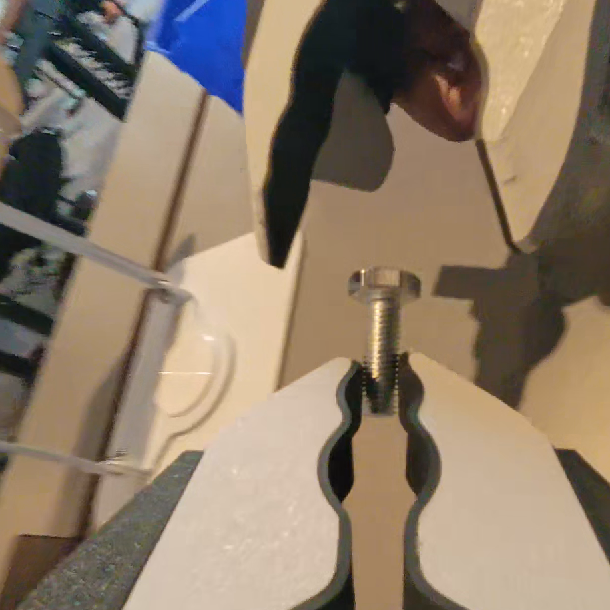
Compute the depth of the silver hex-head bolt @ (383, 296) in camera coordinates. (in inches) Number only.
5.4
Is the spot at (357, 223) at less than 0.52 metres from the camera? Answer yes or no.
yes
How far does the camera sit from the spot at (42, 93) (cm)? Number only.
486.1
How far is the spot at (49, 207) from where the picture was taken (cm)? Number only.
228.2
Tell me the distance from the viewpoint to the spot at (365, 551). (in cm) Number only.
23.7
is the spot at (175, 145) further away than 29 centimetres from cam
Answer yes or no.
yes
